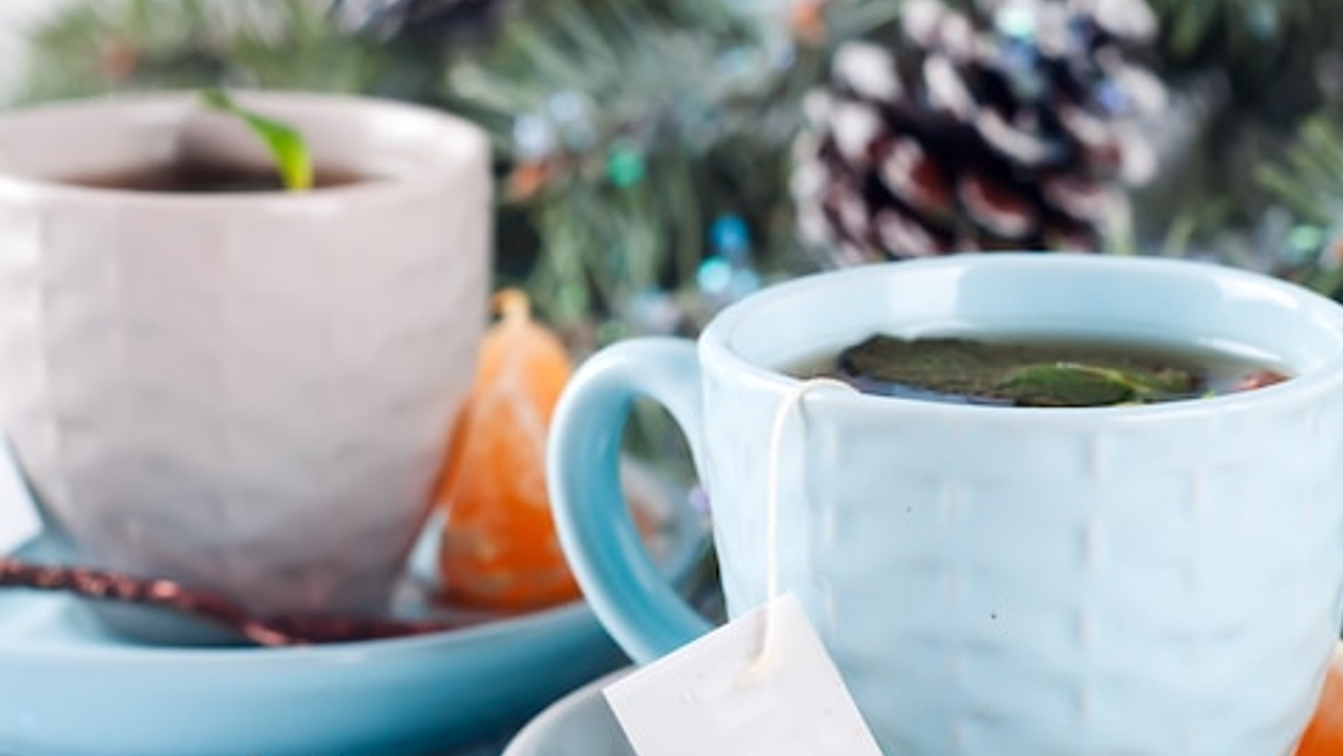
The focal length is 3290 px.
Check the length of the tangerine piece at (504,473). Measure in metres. 0.05 metres.
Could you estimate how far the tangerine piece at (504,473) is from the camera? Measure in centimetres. 57 centimetres.
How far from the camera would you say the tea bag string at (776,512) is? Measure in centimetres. 44 centimetres.
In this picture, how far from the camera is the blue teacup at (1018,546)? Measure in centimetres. 42 centimetres.
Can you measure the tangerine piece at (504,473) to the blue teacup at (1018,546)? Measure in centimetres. 17 centimetres.
